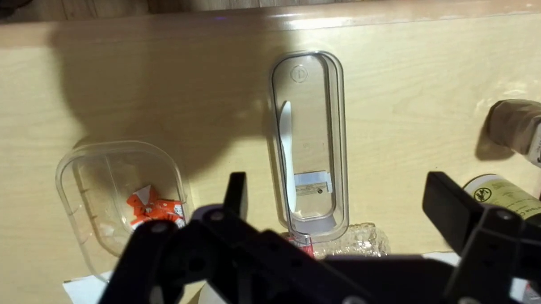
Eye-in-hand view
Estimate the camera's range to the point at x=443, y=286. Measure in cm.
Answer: That's 8.4 cm.
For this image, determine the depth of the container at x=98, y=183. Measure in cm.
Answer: Close to 44.3 cm.
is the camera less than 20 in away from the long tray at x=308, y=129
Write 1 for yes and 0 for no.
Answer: 1
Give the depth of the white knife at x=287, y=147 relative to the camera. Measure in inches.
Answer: About 17.0 in from the camera.
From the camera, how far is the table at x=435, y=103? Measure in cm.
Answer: Maybe 42.8 cm.
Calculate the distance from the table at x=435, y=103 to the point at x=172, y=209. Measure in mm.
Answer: Close to 383 mm.
